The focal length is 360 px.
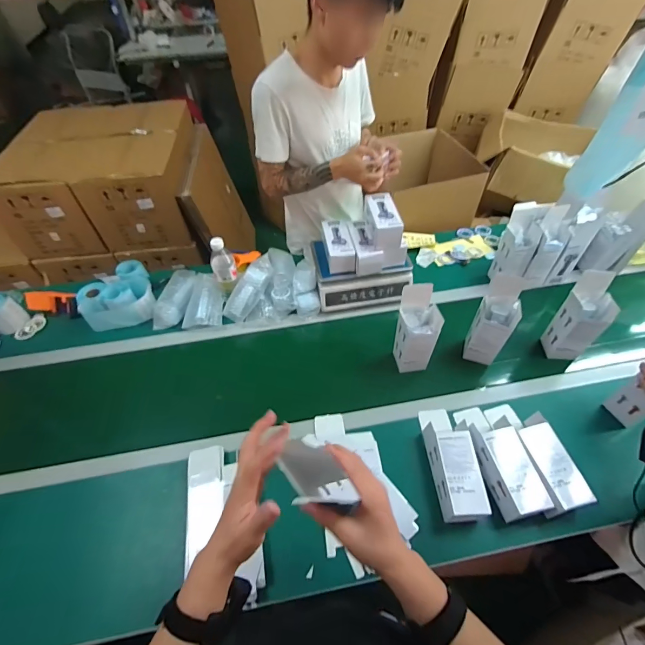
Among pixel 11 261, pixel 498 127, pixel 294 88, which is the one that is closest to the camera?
pixel 294 88

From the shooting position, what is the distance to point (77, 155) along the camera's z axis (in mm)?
1594

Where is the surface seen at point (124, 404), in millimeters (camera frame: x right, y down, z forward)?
(-672, 279, 1208)

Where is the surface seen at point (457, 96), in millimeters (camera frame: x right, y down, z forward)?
(763, -1274, 2059)

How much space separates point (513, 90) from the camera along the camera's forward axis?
2048 mm

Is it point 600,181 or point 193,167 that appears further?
point 193,167

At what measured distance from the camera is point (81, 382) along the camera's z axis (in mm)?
1099

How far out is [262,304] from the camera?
1.066 metres

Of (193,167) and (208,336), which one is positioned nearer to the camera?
(208,336)

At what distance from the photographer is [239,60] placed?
6.473 feet

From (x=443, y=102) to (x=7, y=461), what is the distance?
99.08 inches

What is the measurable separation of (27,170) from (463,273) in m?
1.810

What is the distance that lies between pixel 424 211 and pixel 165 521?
1319 millimetres

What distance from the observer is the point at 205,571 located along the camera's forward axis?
400 mm

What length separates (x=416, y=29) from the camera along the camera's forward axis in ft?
5.847

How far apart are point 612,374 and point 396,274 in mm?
579

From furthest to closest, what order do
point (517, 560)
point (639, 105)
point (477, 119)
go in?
1. point (477, 119)
2. point (517, 560)
3. point (639, 105)

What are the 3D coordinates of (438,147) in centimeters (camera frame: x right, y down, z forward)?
(50.2, -75.3, 157.0)

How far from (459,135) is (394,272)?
1609 millimetres

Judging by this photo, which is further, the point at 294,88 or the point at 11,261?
the point at 11,261

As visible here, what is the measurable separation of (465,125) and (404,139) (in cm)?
78.6

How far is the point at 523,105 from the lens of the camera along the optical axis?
214.7 centimetres

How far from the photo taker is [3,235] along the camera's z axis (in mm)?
1604
